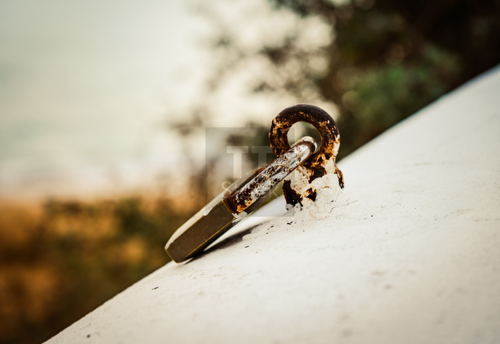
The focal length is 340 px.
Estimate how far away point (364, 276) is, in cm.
7.8
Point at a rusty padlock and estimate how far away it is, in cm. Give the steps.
Position in the image: (235, 204)
Edge pixels: (169, 255), (313, 141)
Span in pixels = sqrt((313 - 169)^2 + (255 - 141)^2) = 184 px
Actual span: about 5.9 cm
Depth = focal length * actual span / span in pixels = 340 * 5.9 / 184 = 10.9 cm
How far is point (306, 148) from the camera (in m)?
0.110
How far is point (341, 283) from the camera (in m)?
0.078
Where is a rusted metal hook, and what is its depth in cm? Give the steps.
Position in the image: (317, 158)
Edge pixels: (301, 104), (315, 200)
Span in pixels = sqrt((315 - 301)^2 + (200 - 104)^2) = 97 px
Actual span: about 3.3 cm
Depth = focal length * actual span / span in pixels = 340 * 3.3 / 97 = 11.6 cm
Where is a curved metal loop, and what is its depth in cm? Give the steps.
Position in the image: (271, 175)
Edge pixels: (231, 208), (314, 140)
Span in pixels = sqrt((314 - 231)^2 + (208 - 140)^2) = 107 px
Actual span: about 3.4 cm
Depth = focal length * actual span / span in pixels = 340 * 3.4 / 107 = 10.8 cm
